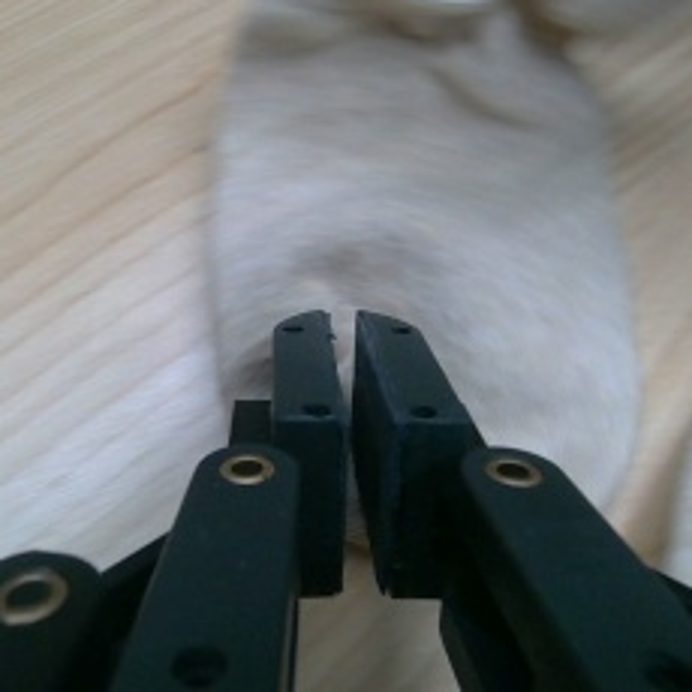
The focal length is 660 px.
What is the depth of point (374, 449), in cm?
8.3
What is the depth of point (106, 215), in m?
0.136
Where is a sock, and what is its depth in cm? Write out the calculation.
Pixel: (416, 206)
Endpoints: (212, 229), (621, 237)
Size in pixels = sqrt((621 - 212)**2 + (237 - 229)**2) = 409 px
Actual size ~ 8.0 cm
Depth = focal length * actual size / size in pixels = 660 * 8.0 / 409 = 12.9 cm
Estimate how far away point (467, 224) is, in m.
0.116
